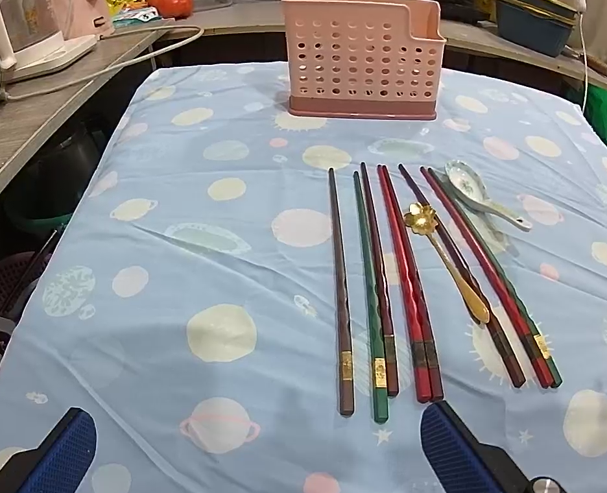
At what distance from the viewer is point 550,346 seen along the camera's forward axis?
240mm

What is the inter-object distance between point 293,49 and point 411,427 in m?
0.39

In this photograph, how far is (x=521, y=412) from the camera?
20.7 centimetres

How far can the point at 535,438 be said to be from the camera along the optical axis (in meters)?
0.19

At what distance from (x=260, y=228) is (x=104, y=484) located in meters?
0.22

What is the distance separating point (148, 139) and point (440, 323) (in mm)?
378

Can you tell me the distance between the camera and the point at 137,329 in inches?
9.82

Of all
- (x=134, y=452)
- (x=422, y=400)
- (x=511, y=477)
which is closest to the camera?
(x=511, y=477)

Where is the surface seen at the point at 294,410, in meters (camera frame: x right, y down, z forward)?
(-0.004, 0.092, 0.212)

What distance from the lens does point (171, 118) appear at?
1.567 feet

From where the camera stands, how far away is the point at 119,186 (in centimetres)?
37.1

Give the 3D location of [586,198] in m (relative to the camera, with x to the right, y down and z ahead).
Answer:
(0.322, -0.063, 0.367)

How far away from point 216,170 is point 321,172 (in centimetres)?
10.2

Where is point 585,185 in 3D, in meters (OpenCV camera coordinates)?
(0.336, -0.081, 0.384)

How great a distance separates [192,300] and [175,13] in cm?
81.0

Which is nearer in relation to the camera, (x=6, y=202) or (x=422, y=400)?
(x=422, y=400)

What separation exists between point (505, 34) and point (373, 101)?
636 millimetres

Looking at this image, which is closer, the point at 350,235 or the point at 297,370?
the point at 297,370

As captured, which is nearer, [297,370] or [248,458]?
[248,458]

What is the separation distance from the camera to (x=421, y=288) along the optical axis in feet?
0.91

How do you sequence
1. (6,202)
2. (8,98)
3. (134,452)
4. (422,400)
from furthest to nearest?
(6,202)
(8,98)
(422,400)
(134,452)

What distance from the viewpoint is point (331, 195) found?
0.35 meters

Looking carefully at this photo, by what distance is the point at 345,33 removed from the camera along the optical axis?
0.39 metres
